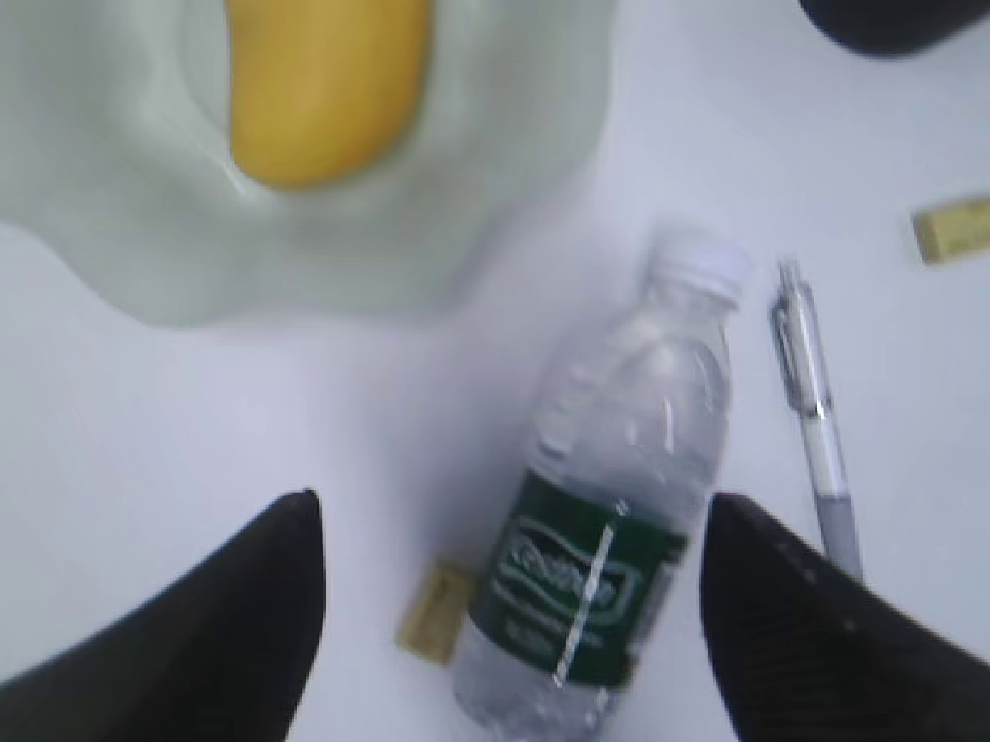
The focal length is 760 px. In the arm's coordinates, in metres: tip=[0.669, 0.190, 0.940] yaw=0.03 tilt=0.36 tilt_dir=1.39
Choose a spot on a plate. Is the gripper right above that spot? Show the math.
Plate: pixel (93, 203)
Going straight down, the gripper lands at: (469, 418)
Gap right in the image ≈ -0.120 m
Gap up in the image ≈ 0.072 m
Image right, in the arm's axes = (cos(yaw), sin(yaw)) = (cos(0.03), sin(0.03)) = (1.000, 0.030)
Image up, in the arm's axes = (-sin(yaw), cos(yaw)) = (-0.030, 1.000)
Move = gap right × image right + gap up × image up = -0.120 × (1.000, 0.030) + 0.072 × (-0.030, 1.000) = (-0.122, 0.068) m
Goal = tip + move = (0.669, 0.190) + (-0.122, 0.068) = (0.547, 0.258) m
Distance to move = √((-0.122)² + 0.068²) = 0.140 m
Lined up (within 0.02 m)? 0.140 ≥ 0.02, so no
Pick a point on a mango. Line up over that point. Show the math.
Mango: pixel (328, 85)
Going straight down, the gripper lands at: (469, 418)
Gap right in the image ≈ -0.046 m
Gap up in the image ≈ 0.107 m
Image right, in the arm's axes = (cos(yaw), sin(yaw)) = (cos(0.03), sin(0.03)) = (1.000, 0.030)
Image up, in the arm's axes = (-sin(yaw), cos(yaw)) = (-0.030, 1.000)
Move = gap right × image right + gap up × image up = -0.046 × (1.000, 0.030) + 0.107 × (-0.030, 1.000) = (-0.049, 0.106) m
Goal = tip + move = (0.669, 0.190) + (-0.049, 0.106) = (0.620, 0.296) m
Distance to move = √((-0.049)² + 0.106²) = 0.117 m
Already lined up (within 0.02 m)? 0.117 ≥ 0.02, so no
